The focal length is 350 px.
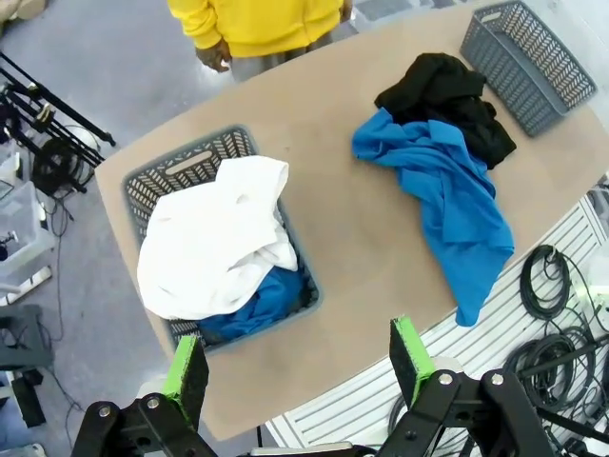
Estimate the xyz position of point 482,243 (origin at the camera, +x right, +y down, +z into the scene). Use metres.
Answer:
(0.328, 0.023, 0.572)

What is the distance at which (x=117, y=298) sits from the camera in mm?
1432

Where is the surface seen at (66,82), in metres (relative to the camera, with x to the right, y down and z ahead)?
(-1.558, -0.974, 1.727)

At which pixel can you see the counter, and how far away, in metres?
[361,248], 0.592 metres

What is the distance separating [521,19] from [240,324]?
0.94 meters

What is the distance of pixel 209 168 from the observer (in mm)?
582

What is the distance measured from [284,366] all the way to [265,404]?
76 millimetres

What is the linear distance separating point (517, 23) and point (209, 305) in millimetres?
948

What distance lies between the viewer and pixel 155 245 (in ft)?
1.39

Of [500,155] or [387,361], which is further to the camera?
[387,361]

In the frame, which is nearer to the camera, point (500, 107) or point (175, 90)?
point (500, 107)

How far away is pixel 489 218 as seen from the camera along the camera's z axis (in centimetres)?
54.6

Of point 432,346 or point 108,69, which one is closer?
point 432,346

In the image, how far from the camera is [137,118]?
5.377 ft

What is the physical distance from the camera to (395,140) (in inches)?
23.27

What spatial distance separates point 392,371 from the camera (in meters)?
0.68

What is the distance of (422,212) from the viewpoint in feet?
1.91

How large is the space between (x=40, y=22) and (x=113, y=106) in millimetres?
1623
